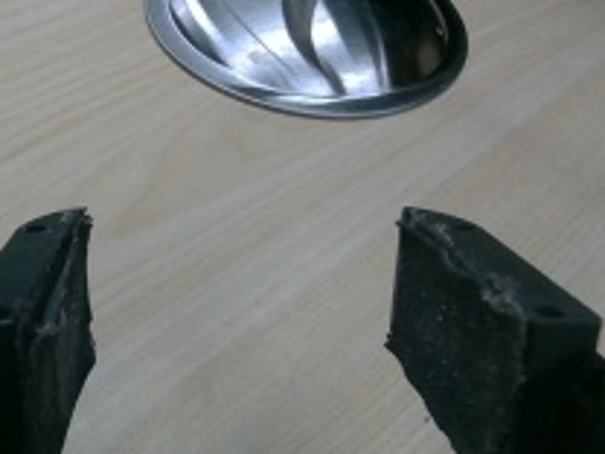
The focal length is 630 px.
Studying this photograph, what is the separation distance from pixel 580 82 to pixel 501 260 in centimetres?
24.1

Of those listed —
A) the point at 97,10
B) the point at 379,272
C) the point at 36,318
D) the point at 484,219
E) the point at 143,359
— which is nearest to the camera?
the point at 36,318

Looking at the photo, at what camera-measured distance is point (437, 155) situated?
0.251 meters

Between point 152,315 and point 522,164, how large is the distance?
155 millimetres

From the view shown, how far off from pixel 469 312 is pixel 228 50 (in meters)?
0.199

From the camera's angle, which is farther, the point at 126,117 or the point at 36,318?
the point at 126,117

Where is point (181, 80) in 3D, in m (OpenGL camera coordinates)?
(-0.049, 0.059, -0.249)

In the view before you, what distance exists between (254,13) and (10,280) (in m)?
0.225

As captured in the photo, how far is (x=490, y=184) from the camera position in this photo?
0.808 ft

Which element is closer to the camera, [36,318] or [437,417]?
[36,318]

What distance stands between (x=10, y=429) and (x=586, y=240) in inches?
8.46

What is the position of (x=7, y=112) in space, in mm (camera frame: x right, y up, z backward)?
(-109, 43, -219)

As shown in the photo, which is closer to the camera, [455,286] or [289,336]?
[455,286]

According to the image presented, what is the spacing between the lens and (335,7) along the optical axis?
11.17 inches

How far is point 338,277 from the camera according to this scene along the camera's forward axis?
0.671 feet

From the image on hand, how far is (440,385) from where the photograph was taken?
0.312 feet

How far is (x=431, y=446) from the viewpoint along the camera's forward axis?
0.579 feet

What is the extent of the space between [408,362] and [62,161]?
0.493 ft

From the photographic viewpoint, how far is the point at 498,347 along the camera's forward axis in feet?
0.263

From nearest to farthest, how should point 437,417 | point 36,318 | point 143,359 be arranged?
point 36,318 → point 437,417 → point 143,359

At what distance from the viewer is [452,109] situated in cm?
27.1

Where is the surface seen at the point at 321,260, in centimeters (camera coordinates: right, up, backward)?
(0.5, -1.1, -20.8)

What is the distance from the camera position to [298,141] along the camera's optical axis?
0.790 ft
